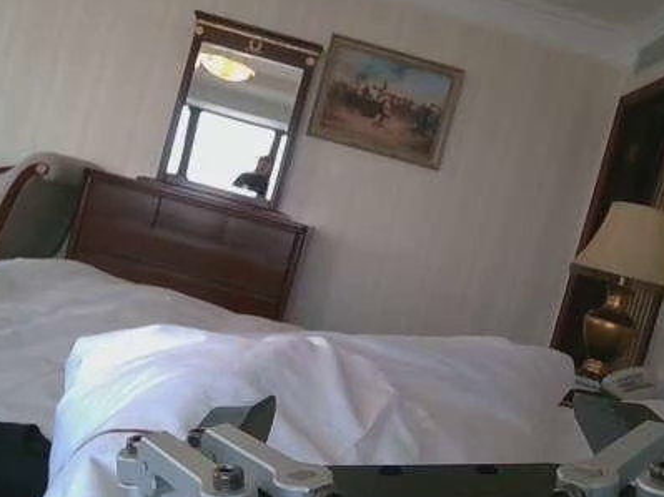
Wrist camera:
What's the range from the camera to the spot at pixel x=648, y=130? 3.27 m.
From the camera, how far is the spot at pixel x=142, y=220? 3.28 m.
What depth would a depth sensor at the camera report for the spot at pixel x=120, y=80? 3.69 m.
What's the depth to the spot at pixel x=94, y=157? 3.71 m.
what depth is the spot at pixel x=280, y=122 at 3.66 m.
